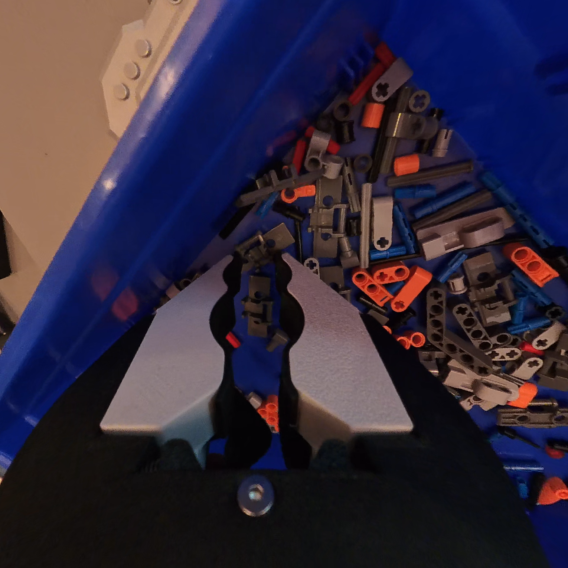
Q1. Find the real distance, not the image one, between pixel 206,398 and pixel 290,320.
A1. About 0.044 m.

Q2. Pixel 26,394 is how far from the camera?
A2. About 0.092 m.

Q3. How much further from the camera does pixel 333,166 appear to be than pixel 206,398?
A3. About 0.060 m.

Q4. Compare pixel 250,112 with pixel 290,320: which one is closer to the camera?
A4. Pixel 250,112.

